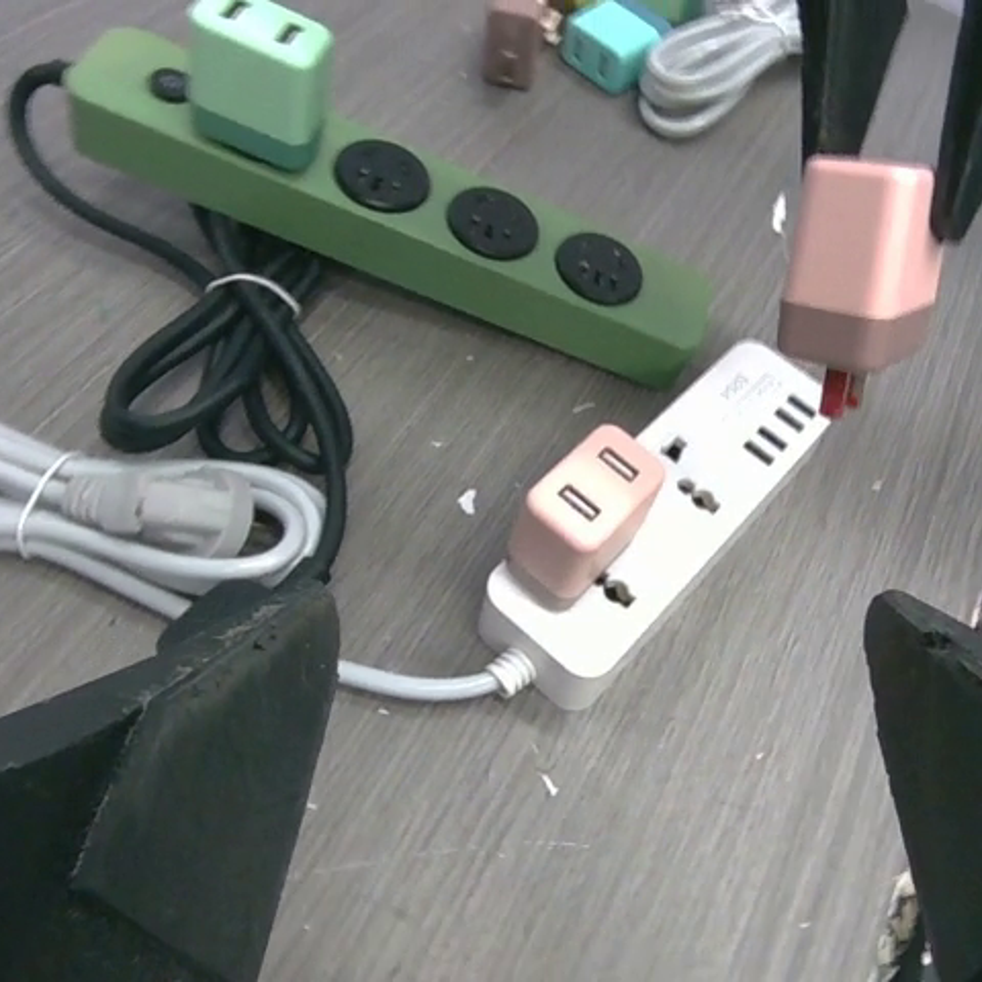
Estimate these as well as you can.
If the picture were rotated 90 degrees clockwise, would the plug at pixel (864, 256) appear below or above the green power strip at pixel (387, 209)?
below
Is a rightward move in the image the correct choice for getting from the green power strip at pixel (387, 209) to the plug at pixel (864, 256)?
yes
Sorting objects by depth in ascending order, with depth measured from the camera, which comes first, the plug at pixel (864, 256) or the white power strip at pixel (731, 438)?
the plug
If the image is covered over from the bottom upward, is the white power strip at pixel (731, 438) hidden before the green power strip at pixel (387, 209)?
yes
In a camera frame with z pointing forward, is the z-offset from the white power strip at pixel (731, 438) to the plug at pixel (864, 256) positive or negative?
negative
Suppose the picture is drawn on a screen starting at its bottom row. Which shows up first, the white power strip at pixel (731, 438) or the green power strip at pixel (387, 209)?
the white power strip
